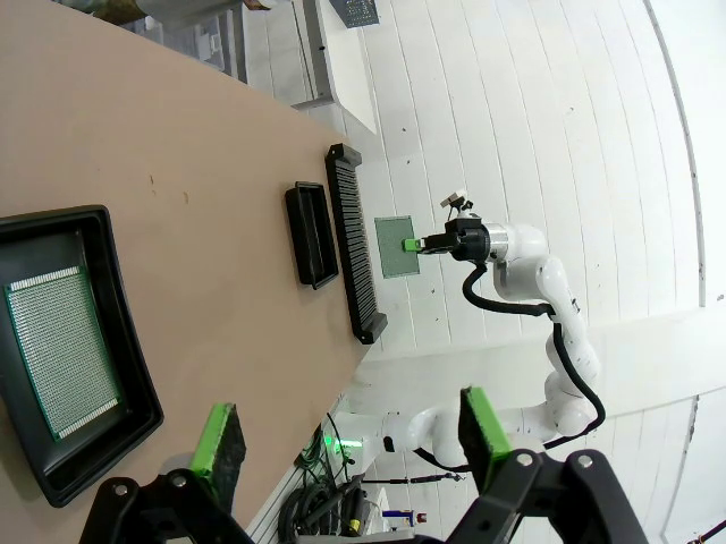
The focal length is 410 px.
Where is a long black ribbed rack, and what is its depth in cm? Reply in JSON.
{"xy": [369, 322], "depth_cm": 102.1}
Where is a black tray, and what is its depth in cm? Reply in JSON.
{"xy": [43, 243], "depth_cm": 24.0}
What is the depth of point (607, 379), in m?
1.903
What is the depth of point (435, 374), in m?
2.148
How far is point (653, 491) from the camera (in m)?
1.953
